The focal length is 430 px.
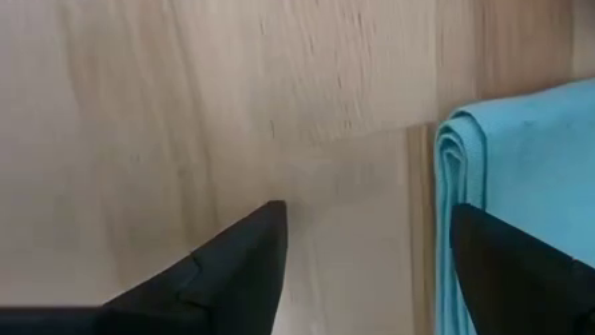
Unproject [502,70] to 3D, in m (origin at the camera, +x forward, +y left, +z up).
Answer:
(0.114, -0.057, 0.027)

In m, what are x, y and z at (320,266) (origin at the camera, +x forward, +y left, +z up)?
(0.106, -0.006, -0.024)

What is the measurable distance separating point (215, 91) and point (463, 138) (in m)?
0.06

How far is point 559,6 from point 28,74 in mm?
131

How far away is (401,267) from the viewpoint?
0.382ft

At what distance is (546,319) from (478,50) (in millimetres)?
71

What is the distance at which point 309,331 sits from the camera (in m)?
0.11

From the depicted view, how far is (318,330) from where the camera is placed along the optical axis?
111mm

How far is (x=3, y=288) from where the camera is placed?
0.268 feet

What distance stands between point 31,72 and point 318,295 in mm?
76

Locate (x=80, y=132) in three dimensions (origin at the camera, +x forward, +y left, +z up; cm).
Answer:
(8.0, 3.8, 0.6)

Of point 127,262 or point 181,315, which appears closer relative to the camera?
point 181,315

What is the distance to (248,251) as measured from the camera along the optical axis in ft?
0.26

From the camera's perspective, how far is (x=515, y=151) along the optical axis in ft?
0.35

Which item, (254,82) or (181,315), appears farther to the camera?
(254,82)

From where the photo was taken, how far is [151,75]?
0.08m

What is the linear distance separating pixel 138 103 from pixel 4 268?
0.04 metres

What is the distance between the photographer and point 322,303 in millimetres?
109

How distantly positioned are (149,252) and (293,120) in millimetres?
40

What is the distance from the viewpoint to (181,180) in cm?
8.9

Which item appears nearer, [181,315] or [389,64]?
[181,315]
